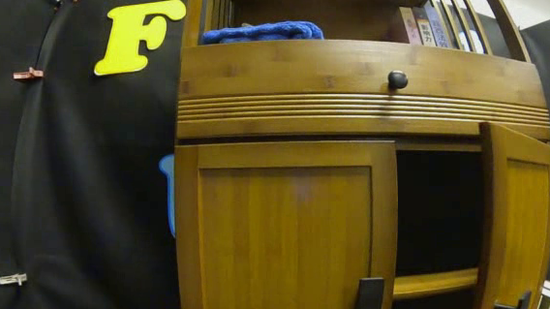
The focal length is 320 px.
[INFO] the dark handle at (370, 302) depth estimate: 12.3 inches
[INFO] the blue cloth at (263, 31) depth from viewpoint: 17.7 inches
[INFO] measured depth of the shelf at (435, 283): 14.2 inches
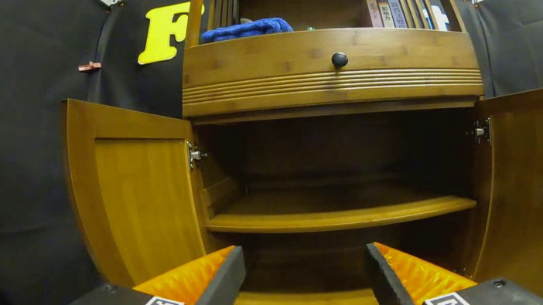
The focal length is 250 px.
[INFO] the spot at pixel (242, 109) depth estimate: 15.9 inches
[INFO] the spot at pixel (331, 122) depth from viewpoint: 28.6 inches
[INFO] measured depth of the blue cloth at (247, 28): 17.3 inches
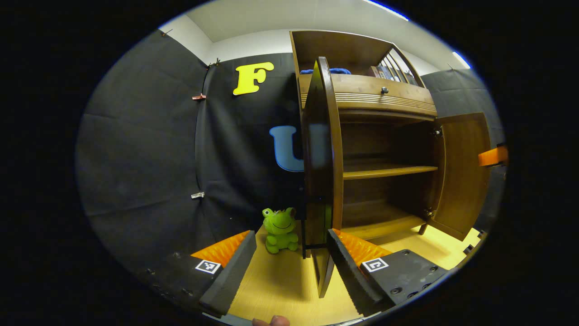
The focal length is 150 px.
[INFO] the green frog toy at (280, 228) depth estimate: 20.8 inches
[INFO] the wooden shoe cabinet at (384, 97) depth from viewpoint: 13.8 inches
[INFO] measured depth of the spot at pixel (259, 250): 21.8 inches
